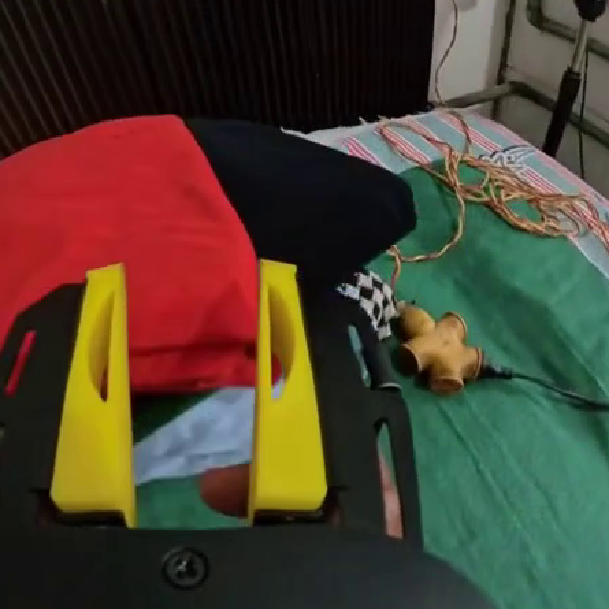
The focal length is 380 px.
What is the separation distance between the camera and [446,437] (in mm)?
395

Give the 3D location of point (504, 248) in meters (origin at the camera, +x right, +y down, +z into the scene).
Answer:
(0.290, -0.074, 0.525)

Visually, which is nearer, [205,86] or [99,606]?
[99,606]

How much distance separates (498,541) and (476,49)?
1.223 meters

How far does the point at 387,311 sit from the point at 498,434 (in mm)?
186

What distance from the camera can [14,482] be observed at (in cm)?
5.2

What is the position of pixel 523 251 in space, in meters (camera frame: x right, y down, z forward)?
(0.320, -0.069, 0.522)

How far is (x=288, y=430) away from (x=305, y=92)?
2.442ft

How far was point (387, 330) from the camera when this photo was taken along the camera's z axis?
0.444m

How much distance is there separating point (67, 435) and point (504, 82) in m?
1.422

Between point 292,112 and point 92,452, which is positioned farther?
point 292,112

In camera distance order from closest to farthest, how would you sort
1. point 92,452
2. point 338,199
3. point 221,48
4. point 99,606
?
point 99,606, point 92,452, point 338,199, point 221,48

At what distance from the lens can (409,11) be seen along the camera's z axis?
65.0cm

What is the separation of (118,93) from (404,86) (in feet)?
2.018

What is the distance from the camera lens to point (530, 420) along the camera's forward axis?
403 millimetres

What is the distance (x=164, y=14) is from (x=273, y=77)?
9.03 inches

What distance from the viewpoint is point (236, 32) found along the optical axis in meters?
0.533

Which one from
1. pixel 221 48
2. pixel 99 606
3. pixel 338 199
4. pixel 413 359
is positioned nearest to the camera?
pixel 99 606

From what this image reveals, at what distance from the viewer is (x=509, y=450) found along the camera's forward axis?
0.385 m

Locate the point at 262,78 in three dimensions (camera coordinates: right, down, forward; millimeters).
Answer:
(-59, -403, 619)

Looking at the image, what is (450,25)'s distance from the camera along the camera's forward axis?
858mm

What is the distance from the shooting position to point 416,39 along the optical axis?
71.0 centimetres

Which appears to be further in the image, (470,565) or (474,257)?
(474,257)
